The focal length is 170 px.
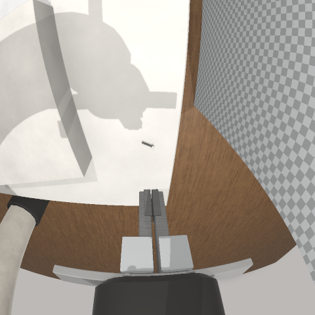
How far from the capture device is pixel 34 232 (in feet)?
5.48

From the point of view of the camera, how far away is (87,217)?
4.854 feet

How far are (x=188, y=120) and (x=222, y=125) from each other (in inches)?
16.27

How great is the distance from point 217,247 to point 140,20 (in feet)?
8.55

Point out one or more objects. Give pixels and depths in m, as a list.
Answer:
- box (18, 102): 0.131 m
- bolt (148, 144): 0.227 m

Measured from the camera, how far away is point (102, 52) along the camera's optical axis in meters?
0.16

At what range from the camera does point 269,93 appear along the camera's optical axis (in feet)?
1.12

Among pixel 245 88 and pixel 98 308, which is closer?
pixel 98 308

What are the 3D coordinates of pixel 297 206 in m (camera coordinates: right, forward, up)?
(0.291, 0.255, -0.098)

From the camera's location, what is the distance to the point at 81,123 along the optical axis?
204mm

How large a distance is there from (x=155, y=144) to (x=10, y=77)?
0.664 ft

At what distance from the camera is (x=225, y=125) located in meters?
0.59

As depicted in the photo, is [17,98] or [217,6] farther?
[217,6]

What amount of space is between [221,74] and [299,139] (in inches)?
17.33

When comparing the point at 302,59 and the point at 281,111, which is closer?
the point at 302,59

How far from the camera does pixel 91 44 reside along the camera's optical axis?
15.1 centimetres

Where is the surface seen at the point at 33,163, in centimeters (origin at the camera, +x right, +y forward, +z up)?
(-15.9, 17.6, -0.7)

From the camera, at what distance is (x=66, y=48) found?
0.485 ft
